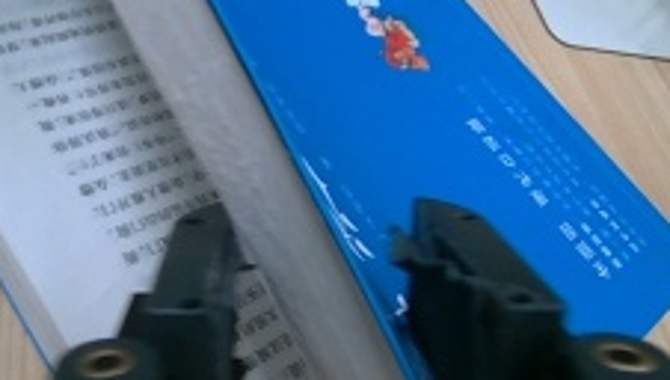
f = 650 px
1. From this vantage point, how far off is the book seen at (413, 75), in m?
0.187 metres
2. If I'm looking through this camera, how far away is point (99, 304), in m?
0.130 metres
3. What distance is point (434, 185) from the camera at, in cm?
16.4 centimetres
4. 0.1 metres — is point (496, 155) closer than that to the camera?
No
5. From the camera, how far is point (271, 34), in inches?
6.7 inches
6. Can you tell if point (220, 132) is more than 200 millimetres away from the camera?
No
